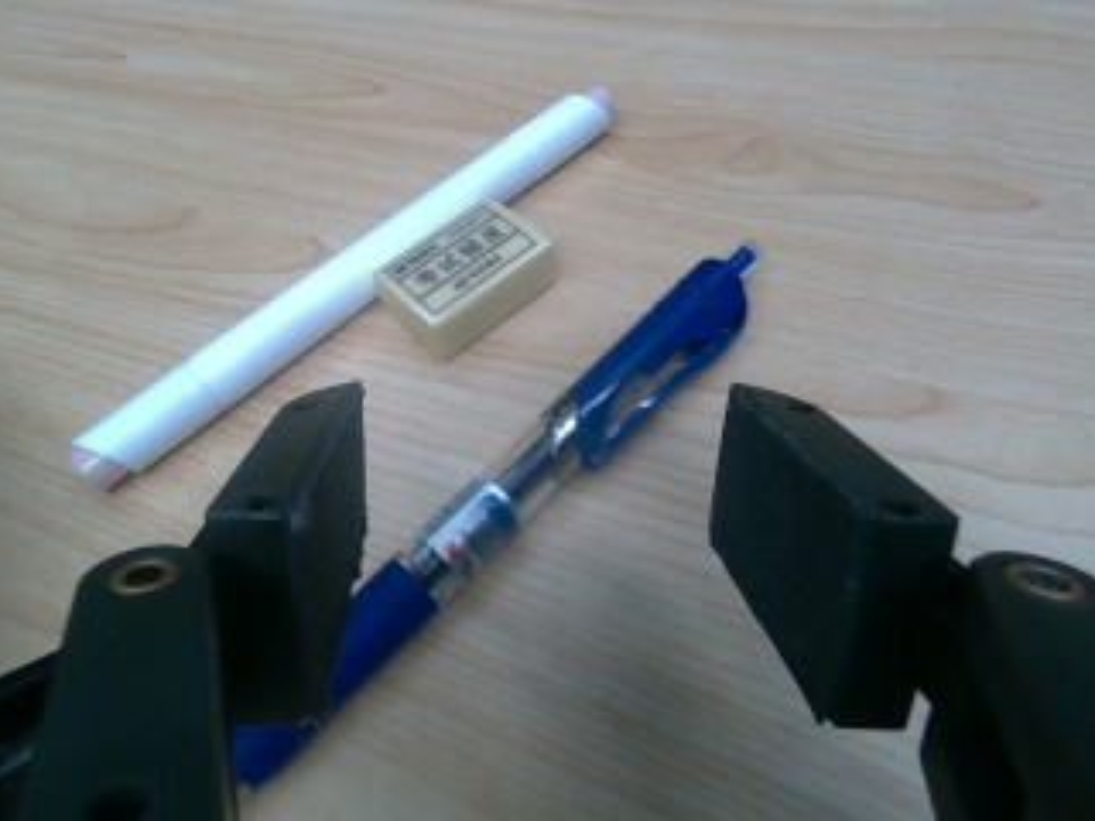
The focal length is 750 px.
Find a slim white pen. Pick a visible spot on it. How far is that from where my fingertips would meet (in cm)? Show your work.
Where the fingertips would meet: at (526, 453), depth ≈ 11.2 cm
Slim white pen: at (148, 425), depth ≈ 14.5 cm
Forward = object depth - fingertip depth = 14.5 - 11.2 = 3.3 cm
Right of the fingertips ≈ -7.1 cm
Down from the fingertips ≈ -0.3 cm
Distance = sqrt(forward^2 + right^2 + down^2) = sqrt(3.3^2 + (-7.1)^2 + (-0.3)^2) = 7.8 cm
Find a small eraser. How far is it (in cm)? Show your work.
Pixel: (467, 278)
Edge pixels: (401, 323), (533, 230)
Size in pixels = sqrt((533 - 401)^2 + (323 - 230)^2) = 161 px
Physical size ≈ 3.3 cm
Distance = focal length * physical size / size in pixels = 750 * 3.3 / 161 = 15.4 cm
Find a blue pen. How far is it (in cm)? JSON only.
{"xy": [689, 330], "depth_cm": 13.9}
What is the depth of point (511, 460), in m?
0.128
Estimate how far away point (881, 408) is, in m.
0.136
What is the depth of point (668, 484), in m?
0.133
